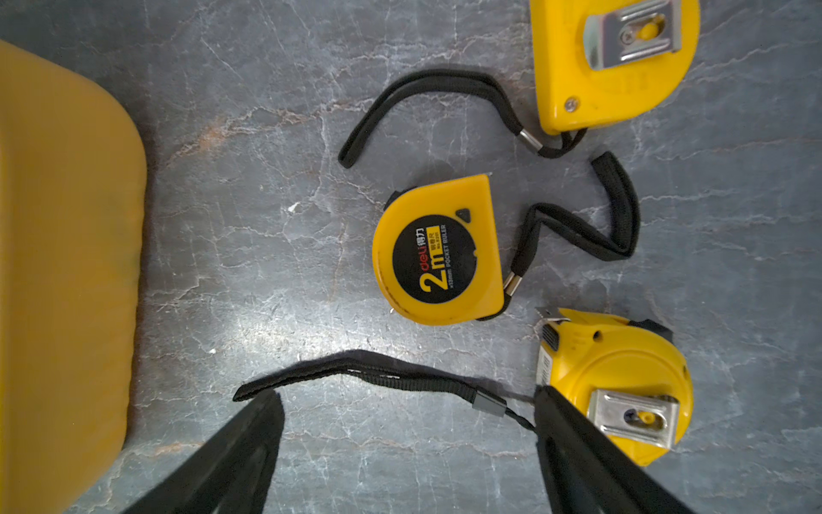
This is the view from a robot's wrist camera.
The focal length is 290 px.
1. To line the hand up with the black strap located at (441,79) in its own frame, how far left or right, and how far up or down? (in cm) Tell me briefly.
It's 1.5 cm right and 9.4 cm up.
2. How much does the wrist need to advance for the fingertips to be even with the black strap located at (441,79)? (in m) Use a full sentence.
Ignoring sideways offset, the black strap located at (441,79) is ahead of the fingertips along the gripper's pointing direction by 0.092 m.
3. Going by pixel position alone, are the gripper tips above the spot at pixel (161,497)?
Yes.
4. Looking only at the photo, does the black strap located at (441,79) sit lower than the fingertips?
No.
